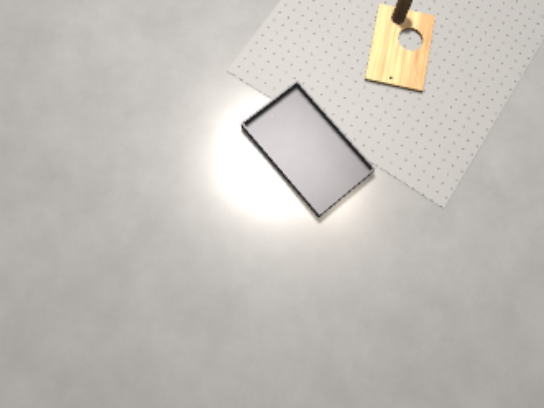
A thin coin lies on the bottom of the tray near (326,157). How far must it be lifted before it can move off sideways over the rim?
1.6 centimeters.
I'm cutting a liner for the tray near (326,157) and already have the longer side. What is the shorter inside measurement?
9.3 centimeters.
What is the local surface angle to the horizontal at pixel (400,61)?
0 degrees.
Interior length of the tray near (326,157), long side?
15.6 centimeters.
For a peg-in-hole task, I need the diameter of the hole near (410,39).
3.6 centimeters.
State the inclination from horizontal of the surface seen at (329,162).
0 degrees.
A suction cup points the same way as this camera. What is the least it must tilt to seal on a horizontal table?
12 degrees.
